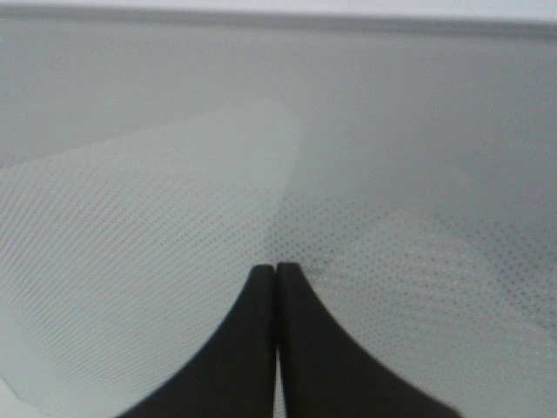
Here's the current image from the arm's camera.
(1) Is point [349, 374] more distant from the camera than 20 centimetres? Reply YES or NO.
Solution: NO
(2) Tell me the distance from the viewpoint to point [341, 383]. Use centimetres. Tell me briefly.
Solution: Point [341, 383] appears at a camera distance of 7 centimetres.
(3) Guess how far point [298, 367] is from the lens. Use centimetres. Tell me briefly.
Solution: Measured from the camera, point [298, 367] is 7 centimetres away.
